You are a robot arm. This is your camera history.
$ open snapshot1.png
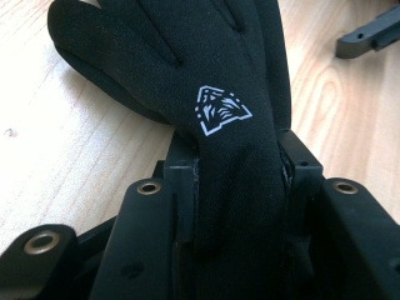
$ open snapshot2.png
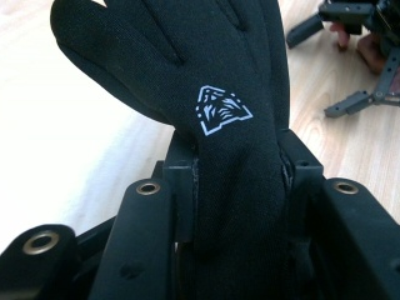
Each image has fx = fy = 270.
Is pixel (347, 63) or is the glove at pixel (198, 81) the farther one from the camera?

It's pixel (347, 63).

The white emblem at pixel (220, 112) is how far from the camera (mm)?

It's 87 millimeters away.

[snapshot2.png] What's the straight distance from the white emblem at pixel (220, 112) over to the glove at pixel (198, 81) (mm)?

Approximately 13 millimeters.

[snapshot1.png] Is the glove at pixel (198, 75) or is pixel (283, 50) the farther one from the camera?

The more distant is pixel (283, 50).

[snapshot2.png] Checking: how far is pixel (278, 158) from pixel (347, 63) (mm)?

The distance is about 308 millimeters.

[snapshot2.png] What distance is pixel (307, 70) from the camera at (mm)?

I'd say 303 millimeters.

